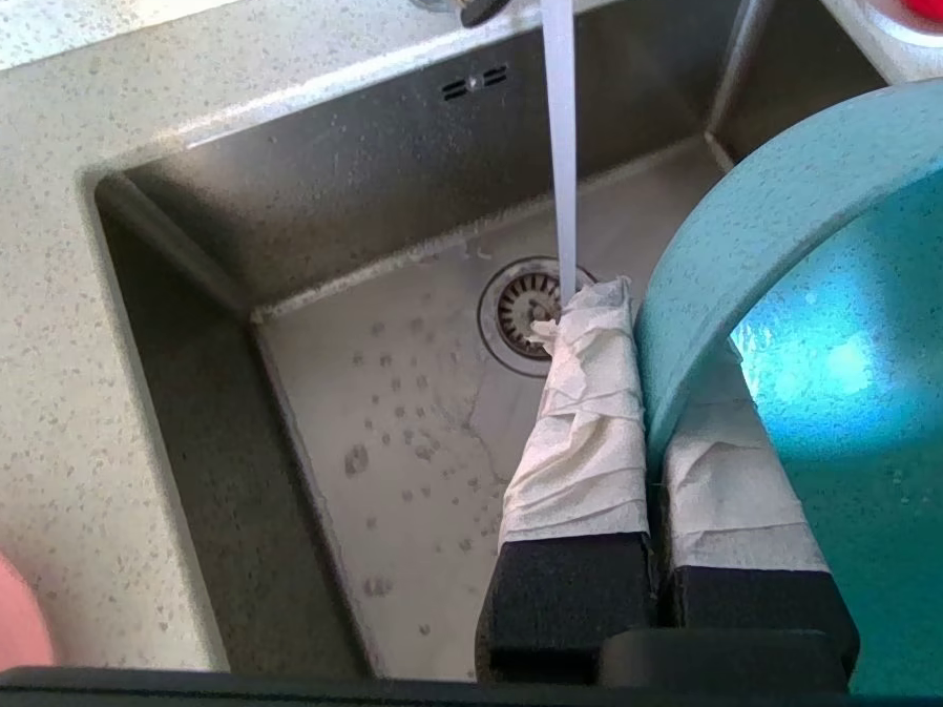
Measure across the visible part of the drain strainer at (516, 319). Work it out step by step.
Actual span ≈ 10.5 cm
Opposite edges: (507, 366), (529, 258)
Span in the image = √((529 − 507)² + (366 − 258)²) = 110 px
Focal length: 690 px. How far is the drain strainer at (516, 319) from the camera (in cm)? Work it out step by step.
Distance = focal length × actual span / span in the image = 690 × 10.5 / 110 = 65.9 cm
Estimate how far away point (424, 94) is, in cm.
47.7
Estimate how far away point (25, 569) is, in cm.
31.4
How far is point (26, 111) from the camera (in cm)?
41.7
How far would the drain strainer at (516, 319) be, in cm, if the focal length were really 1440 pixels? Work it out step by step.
Distance = focal length × actual span / span in the image = 1440 × 10.5 / 110 = 137.5 cm
